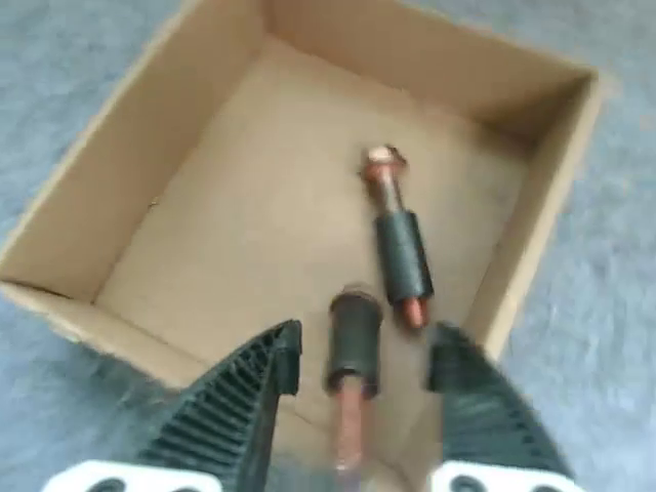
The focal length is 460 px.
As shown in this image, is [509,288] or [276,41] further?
[276,41]

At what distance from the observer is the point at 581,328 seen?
0.182 metres

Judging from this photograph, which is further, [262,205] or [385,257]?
[262,205]

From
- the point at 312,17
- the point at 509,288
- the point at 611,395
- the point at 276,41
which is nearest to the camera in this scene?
the point at 509,288

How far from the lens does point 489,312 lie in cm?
14.8

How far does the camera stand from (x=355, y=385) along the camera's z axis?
5.78 inches

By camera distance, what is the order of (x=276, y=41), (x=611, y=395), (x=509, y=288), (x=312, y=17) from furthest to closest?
1. (x=276, y=41)
2. (x=312, y=17)
3. (x=611, y=395)
4. (x=509, y=288)

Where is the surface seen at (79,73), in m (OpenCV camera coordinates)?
(-0.131, -0.087, 0.233)

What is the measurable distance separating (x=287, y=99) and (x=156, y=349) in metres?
0.125

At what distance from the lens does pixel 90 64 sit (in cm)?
23.4

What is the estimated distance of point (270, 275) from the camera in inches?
7.64

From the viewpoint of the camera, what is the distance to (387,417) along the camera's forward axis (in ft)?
0.571

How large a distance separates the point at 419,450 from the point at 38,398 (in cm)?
15.1

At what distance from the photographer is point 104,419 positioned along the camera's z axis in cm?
18.2

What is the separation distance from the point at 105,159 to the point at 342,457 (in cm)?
12.9

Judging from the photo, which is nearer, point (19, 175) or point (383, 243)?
point (383, 243)

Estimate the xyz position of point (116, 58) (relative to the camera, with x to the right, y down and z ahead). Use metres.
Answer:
(-0.113, -0.095, 0.234)

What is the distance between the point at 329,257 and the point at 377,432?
70 millimetres

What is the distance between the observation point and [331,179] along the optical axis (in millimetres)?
205

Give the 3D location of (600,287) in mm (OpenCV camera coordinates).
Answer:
(104, 16, 186)

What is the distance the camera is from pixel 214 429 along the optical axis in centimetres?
8.7

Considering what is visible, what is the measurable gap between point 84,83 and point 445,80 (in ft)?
0.575

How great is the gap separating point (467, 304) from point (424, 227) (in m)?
0.037
